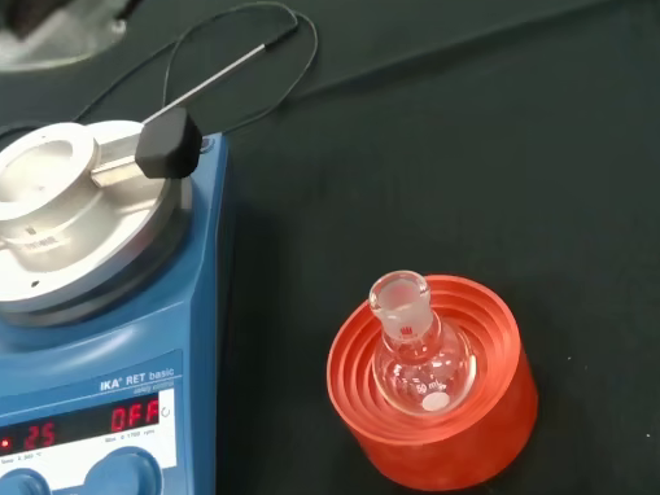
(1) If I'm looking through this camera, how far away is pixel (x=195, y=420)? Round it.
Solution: 16 inches.
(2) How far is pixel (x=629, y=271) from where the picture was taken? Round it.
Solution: 16 inches.
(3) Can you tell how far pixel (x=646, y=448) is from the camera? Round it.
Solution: 14 inches.
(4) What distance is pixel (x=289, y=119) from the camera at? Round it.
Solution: 24 inches.
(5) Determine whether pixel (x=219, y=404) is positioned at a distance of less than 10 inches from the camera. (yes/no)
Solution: No.
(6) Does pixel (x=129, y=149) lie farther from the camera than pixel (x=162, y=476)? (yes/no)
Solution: Yes.
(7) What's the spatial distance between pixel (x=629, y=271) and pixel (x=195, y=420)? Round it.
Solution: 9 inches.
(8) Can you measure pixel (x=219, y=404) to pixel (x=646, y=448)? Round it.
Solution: 9 inches.
